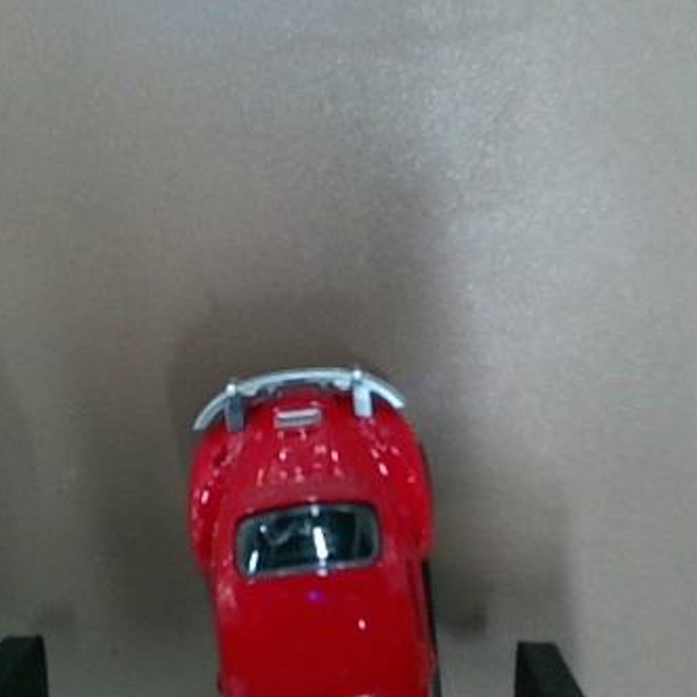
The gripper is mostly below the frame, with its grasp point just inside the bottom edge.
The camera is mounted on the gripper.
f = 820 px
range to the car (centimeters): 13.8
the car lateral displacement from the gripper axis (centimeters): 0.5 right
